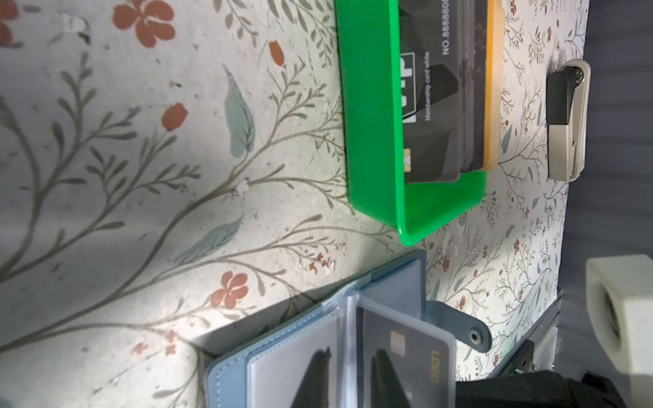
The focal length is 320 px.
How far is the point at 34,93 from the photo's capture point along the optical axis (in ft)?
0.30

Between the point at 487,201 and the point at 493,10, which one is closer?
the point at 493,10

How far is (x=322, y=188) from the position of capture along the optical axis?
16.3 centimetres

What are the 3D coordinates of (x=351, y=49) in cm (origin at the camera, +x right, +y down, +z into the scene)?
(1.2, -6.7, 14.6)

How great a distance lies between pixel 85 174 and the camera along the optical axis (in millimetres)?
101

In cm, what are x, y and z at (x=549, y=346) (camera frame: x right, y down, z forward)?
(40.7, 24.1, 57.4)

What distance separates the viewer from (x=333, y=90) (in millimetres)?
159

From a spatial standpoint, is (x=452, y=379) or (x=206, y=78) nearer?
(x=206, y=78)

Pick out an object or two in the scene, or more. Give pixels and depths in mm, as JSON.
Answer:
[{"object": "green tray", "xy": [366, 121], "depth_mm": 148}, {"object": "credit cards", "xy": [431, 88], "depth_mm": 147}, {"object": "grey card", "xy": [417, 361], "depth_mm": 150}]

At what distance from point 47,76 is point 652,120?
0.73m

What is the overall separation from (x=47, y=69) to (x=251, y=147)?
0.06 meters

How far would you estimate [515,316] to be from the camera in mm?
418

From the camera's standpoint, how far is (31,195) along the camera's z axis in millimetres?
94

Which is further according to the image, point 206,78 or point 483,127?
point 483,127

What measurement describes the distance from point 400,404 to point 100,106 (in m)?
0.11

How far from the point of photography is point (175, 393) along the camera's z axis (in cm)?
13.0

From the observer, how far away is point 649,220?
50.2 cm

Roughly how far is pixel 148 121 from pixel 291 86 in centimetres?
5.9
